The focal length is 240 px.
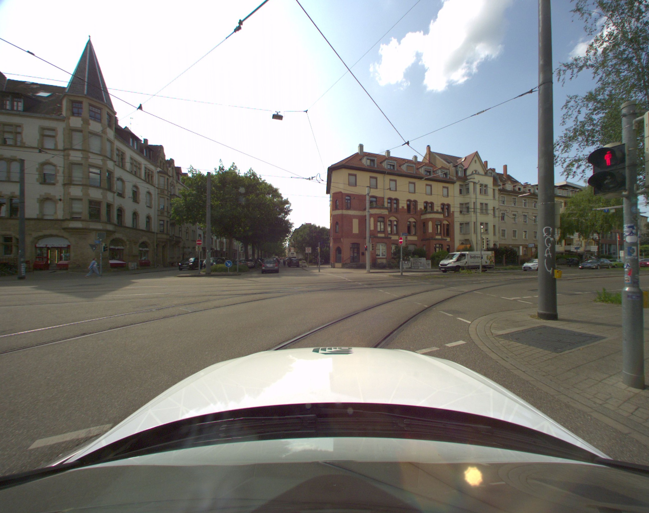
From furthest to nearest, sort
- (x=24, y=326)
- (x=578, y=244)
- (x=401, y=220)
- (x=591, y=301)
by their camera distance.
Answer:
(x=578, y=244), (x=401, y=220), (x=591, y=301), (x=24, y=326)

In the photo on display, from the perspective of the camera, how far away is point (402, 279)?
16392mm

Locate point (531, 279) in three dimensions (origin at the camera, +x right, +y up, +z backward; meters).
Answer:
(13.35, -1.62, -16.03)

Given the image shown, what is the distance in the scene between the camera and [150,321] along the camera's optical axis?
19.0 ft

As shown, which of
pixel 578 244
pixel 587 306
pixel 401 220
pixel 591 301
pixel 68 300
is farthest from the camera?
pixel 578 244

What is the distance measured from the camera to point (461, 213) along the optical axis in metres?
42.4

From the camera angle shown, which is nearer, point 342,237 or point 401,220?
point 342,237

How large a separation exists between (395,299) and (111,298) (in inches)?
418

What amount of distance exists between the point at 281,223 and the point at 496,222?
130 ft

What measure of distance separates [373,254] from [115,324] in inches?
1208

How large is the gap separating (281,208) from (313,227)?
17.2 meters

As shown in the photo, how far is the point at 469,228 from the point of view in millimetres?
42328

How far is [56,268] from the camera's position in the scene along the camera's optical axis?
26604mm

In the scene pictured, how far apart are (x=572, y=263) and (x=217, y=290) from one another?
52772 millimetres

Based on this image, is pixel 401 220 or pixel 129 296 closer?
pixel 129 296

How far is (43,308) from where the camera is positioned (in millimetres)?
7327

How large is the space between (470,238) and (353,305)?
41.9 metres

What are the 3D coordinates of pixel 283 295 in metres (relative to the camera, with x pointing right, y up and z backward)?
(-1.84, -1.61, -9.76)

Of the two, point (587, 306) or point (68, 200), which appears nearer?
point (587, 306)

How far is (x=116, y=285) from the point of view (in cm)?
1381

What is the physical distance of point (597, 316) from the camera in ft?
19.5

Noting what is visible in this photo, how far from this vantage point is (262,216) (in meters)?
32.7

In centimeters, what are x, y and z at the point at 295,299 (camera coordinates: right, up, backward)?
(-121, -159, -885)
